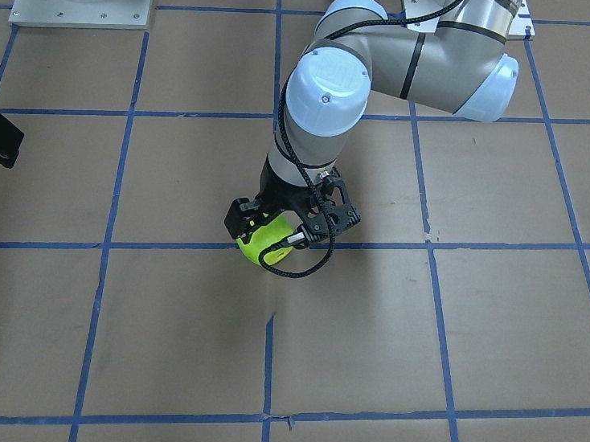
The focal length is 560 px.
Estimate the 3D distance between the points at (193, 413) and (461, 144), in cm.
58.9
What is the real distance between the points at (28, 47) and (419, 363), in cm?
86.9
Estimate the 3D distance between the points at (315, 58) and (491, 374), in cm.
52.2
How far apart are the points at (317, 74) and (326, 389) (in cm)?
45.6
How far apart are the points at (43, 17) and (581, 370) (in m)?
1.076
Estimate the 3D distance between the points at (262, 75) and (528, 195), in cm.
50.2
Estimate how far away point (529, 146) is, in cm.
96.3
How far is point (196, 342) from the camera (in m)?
0.776
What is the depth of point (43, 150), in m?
0.917
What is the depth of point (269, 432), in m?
0.725
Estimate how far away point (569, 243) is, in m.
0.875
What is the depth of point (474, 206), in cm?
90.1
